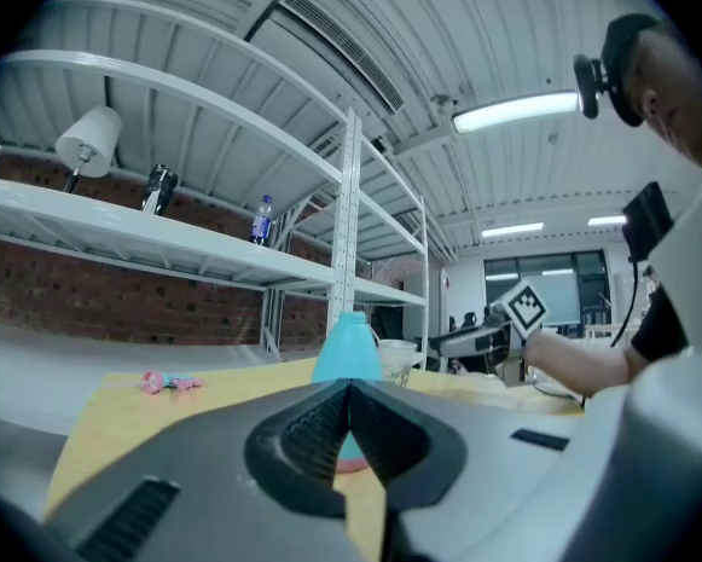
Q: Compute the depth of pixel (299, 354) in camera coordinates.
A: approximately 107 centimetres
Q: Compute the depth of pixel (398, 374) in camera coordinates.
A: approximately 29 centimetres
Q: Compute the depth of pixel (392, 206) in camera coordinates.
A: approximately 154 centimetres
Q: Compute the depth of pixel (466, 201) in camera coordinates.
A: approximately 276 centimetres
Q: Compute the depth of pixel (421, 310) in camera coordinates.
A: approximately 223 centimetres
